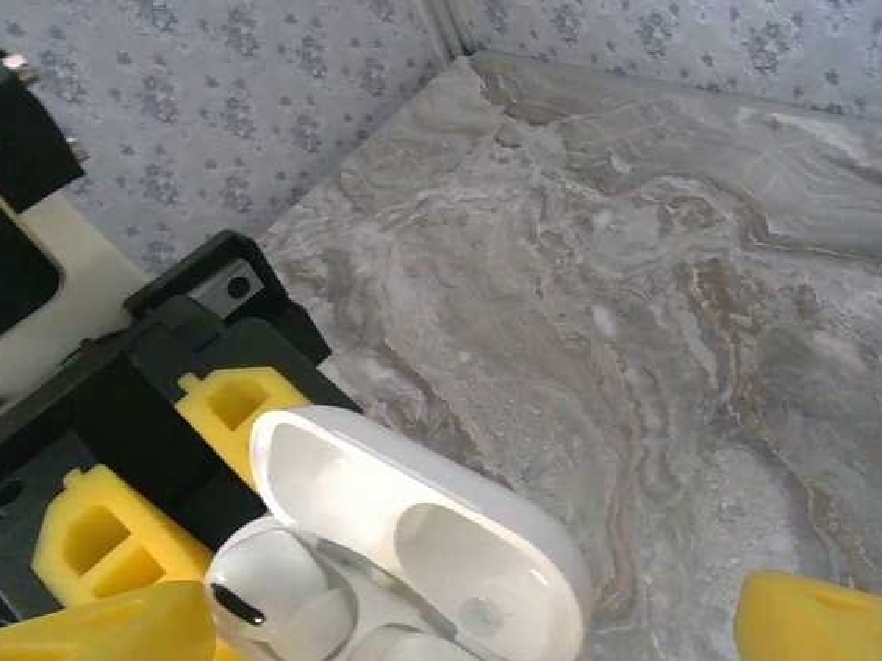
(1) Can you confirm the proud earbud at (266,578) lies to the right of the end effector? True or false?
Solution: False
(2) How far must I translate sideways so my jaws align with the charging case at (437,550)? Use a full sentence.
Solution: Centering the tool tip on the charging case calls for a sideways translation of 5 millimeters left.
